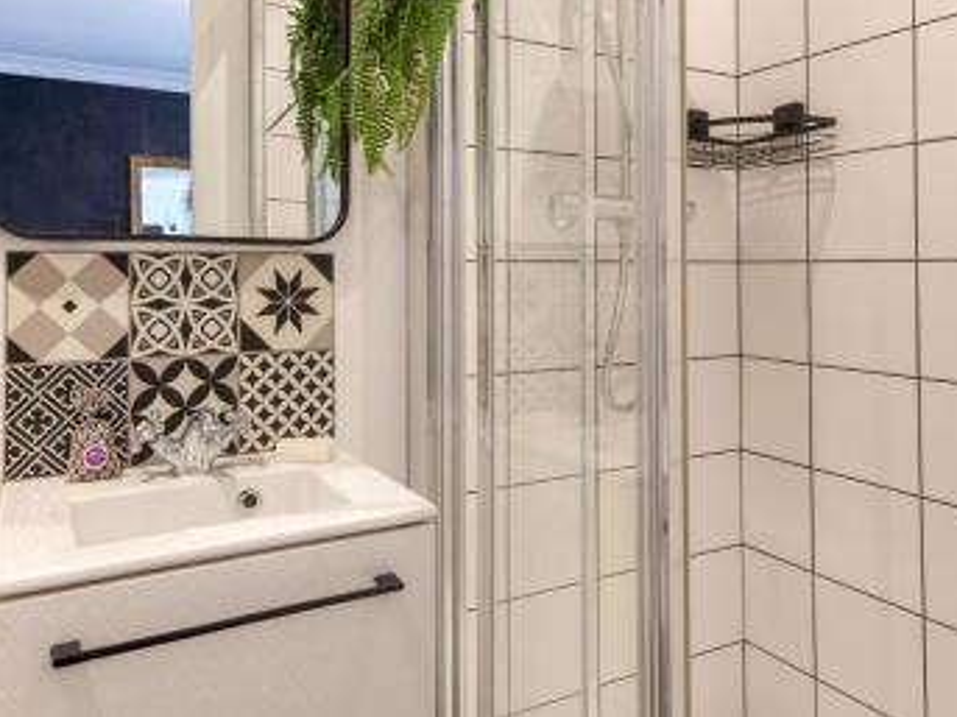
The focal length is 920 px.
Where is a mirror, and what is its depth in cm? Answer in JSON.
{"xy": [140, 65], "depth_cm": 137.9}
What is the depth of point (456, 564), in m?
1.426
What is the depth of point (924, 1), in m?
1.520
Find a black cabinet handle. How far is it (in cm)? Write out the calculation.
Pixel: (219, 626)
Edges: (51, 662), (403, 584)
Size in the image = √((403 - 51)² + (662 - 584)²) = 361 px
Real size ≈ 38.3 cm
Distance from the camera = focal length · real size / size in the image = 920 · 38.3 / 361 = 97.6 cm
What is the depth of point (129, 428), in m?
1.367
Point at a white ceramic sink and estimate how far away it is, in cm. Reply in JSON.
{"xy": [182, 520], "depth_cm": 129.4}
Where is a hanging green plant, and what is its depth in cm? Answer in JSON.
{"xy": [383, 1], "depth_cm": 132.1}
